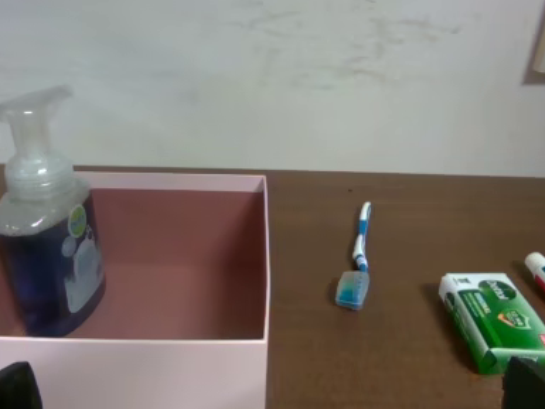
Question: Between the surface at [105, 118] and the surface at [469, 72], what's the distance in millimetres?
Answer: 465 millimetres

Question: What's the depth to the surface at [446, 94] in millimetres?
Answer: 589 millimetres

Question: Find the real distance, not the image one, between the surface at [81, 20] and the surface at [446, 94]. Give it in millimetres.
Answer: 455 millimetres

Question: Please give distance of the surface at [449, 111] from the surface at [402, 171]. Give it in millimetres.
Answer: 98 millimetres

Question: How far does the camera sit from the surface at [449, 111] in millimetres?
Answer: 599 millimetres

